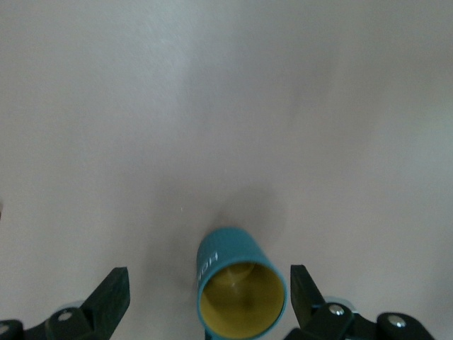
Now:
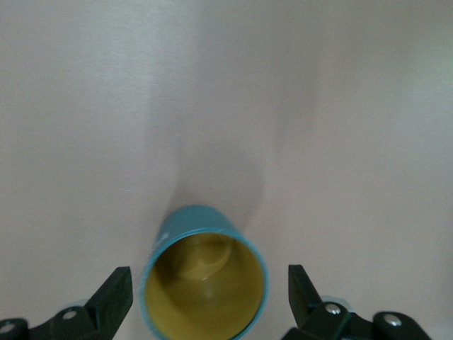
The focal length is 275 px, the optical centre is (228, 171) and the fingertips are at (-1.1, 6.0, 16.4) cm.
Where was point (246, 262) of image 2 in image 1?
[268, 277]
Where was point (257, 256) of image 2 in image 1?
[278, 275]
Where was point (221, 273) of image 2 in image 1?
[246, 282]
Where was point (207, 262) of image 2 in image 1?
[234, 272]
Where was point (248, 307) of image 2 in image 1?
[269, 314]
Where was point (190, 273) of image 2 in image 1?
[220, 280]
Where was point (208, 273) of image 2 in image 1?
[235, 281]
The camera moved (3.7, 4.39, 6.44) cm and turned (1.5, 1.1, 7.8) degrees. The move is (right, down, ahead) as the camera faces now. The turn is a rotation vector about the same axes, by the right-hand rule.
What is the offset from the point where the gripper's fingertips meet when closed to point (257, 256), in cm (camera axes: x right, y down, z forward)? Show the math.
Match in image 1: (278, 275)
Lens distortion: small
Without the rotation = (278, 275) rotated by (-1.5, -1.1, -7.8) degrees = (287, 275)
Shift in x = 287 - 257 = 30 px
Pixels from centre = 287 - 228 = 59 px
Depth = (focal length × move right - pixels from centre × move ahead) / shift = (275 × 3.7 - 59 × 6.44) / 30 = (1017.5 - 379.96) / 30 = 637.54 / 30 = 21.3 cm
Right of the camera = (x - centre x) × depth / focal length = (257 - 228) × 21.3 / 275 = 2.2 cm
Down from the camera = (y - centre y) × depth / focal length = (256 - 171) × 21.3 / 275 = 6.6 cm
From the fingertips = (right, down, depth) - fingertips = (2.2, 6.6, 21.3) - (-1.1, 6.0, 16.4) = (3.3, 0.6, 4.9) cm
Is that point where the fingertips would close? no
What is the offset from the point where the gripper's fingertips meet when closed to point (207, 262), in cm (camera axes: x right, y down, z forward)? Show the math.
Match in image 1: (234, 272)
Lens distortion: small
Without the rotation = (234, 272) rotated by (-1.5, -1.1, -7.8) degrees = (243, 279)
Shift in x = 243 - 207 = 36 px
Pixels from centre = 243 - 228 = 15 px
Depth = (focal length × move right - pixels from centre × move ahead) / shift = (275 × 3.7 - 15 × 6.44) / 36 = (1017.5 - 96.6) / 36 = 920.9 / 36 = 25.6 cm
Right of the camera = (x - centre x) × depth / focal length = (207 - 228) × 25.6 / 275 = -2.0 cm
Down from the camera = (y - centre y) × depth / focal length = (262 - 171) × 25.6 / 275 = 8.5 cm
From the fingertips = (right, down, depth) - fingertips = (-2.0, 8.5, 25.6) - (-1.1, 6.0, 16.4) = (-0.9, 2.5, 9.2) cm
Is that point where the fingertips would close? no
